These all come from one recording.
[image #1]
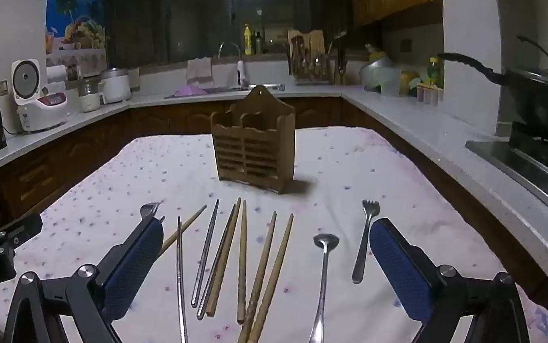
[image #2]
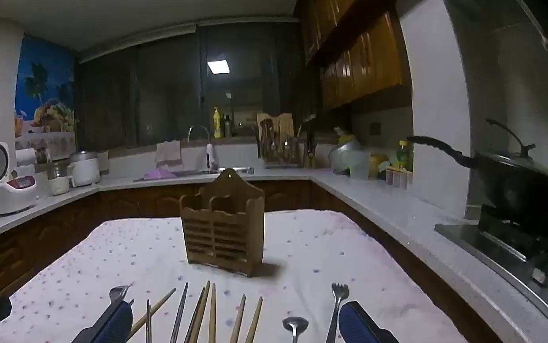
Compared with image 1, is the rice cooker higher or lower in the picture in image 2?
lower
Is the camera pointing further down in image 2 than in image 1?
no
